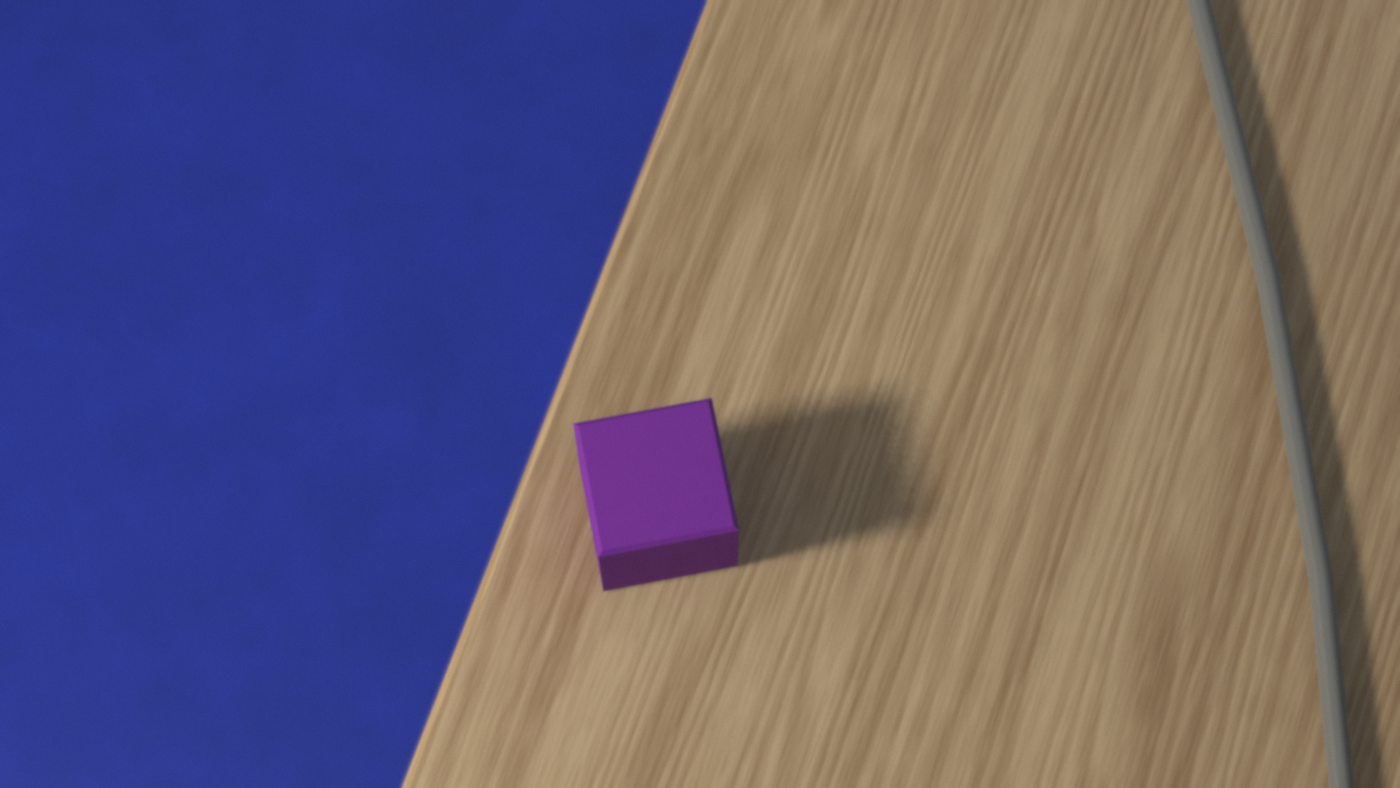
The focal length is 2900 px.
Pixel 534,402 is farther from the camera than pixel 1089,768 by 37in.
Comparing pixel 455,57 with the block at 657,494, the object at greater depth is pixel 455,57.
Between pixel 657,448 and pixel 503,101, the one more in the foreground is pixel 657,448.
